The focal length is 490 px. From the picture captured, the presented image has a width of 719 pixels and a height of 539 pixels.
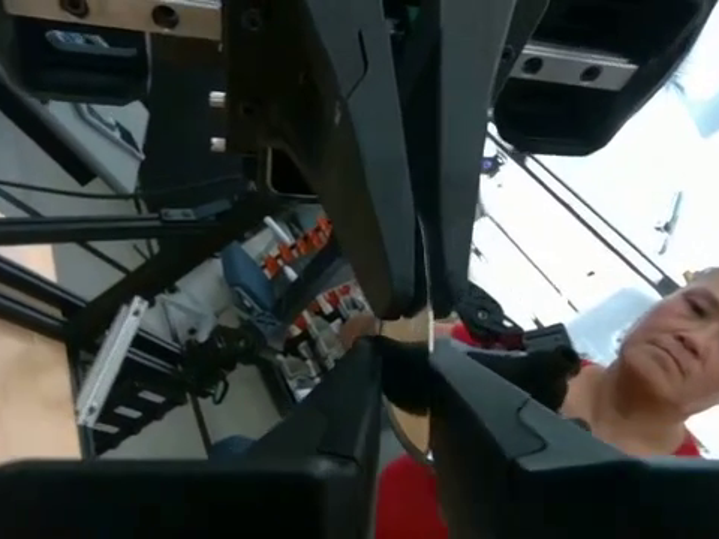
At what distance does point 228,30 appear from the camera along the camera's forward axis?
115 mm

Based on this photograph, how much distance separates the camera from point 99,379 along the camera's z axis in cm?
55.3

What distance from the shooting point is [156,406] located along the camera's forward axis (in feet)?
2.462

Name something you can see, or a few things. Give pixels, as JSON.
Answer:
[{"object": "person", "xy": [689, 352]}]

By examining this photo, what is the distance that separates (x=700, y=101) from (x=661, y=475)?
8.972 feet

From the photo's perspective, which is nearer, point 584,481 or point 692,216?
point 584,481

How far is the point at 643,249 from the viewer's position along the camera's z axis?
11.182 feet

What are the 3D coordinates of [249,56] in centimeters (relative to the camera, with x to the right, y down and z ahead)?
(-2.7, -5.3, 12.0)

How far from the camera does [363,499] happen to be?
6.2 cm

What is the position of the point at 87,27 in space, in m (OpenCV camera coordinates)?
(-0.071, -0.063, 0.126)

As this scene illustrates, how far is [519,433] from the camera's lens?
0.063 metres

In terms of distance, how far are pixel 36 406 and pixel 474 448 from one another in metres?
0.549

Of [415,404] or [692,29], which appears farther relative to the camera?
[692,29]

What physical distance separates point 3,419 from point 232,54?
47.7 centimetres

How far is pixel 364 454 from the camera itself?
0.203ft

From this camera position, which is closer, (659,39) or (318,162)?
(318,162)

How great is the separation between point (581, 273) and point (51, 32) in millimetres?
4013

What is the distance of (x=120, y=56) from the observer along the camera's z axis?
0.135 m
